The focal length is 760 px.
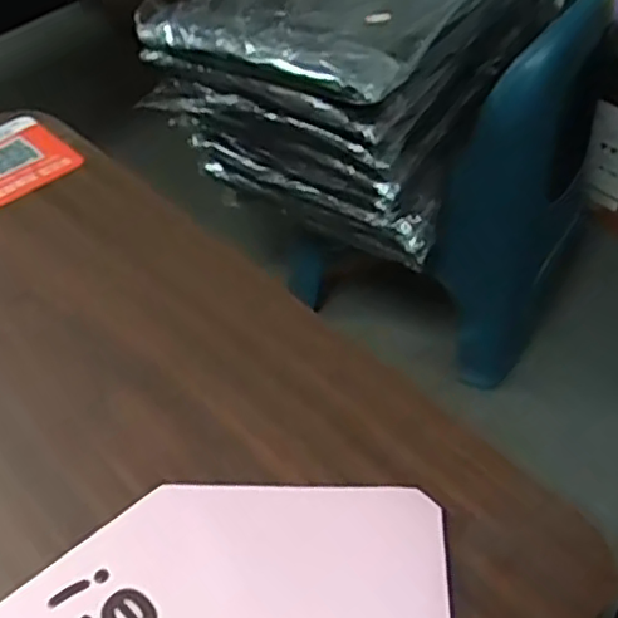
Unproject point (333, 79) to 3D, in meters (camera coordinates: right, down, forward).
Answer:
(0.026, -0.232, 0.787)

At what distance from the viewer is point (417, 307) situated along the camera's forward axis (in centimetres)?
121.6

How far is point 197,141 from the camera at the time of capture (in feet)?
3.37

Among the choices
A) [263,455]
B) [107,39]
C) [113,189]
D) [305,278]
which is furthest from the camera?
[107,39]

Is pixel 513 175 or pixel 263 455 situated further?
pixel 513 175

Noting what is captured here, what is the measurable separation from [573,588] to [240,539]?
0.17 meters

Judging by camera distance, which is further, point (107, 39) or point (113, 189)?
point (107, 39)

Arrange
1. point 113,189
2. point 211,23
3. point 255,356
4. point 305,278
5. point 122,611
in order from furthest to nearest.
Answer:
point 305,278 > point 211,23 > point 113,189 > point 255,356 > point 122,611

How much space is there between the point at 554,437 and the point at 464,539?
810 mm

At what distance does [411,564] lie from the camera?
0.37m

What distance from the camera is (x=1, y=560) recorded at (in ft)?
1.30

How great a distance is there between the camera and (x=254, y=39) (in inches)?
33.10

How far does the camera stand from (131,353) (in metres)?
0.48

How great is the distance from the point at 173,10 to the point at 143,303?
0.53 meters

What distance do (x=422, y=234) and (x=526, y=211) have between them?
0.16 meters

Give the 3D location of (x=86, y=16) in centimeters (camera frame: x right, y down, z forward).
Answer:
(-39.0, -51.3, 140.9)

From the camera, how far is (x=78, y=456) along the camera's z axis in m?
0.43

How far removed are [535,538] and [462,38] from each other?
64.6 centimetres

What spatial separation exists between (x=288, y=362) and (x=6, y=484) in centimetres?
17.2

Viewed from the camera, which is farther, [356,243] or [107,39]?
[107,39]

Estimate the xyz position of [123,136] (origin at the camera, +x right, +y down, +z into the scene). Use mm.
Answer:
(-359, -334, 1536)

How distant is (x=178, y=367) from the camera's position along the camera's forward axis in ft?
1.56

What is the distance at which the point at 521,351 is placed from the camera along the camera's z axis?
111.4cm
